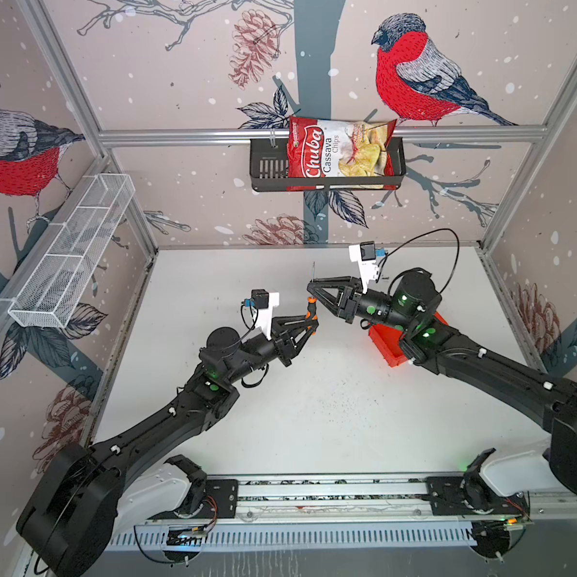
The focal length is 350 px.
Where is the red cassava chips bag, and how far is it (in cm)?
(332, 149), 88.8 cm
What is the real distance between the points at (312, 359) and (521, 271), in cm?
72.1
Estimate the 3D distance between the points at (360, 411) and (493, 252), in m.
0.789
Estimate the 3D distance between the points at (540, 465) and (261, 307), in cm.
48.6
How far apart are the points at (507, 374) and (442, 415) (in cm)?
41.2
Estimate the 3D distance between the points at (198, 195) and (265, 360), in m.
0.674
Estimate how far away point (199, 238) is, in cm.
124.7
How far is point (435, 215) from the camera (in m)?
1.194
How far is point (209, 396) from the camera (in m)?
0.601
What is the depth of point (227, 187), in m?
1.105
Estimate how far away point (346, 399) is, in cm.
89.1
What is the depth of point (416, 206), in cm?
116.6
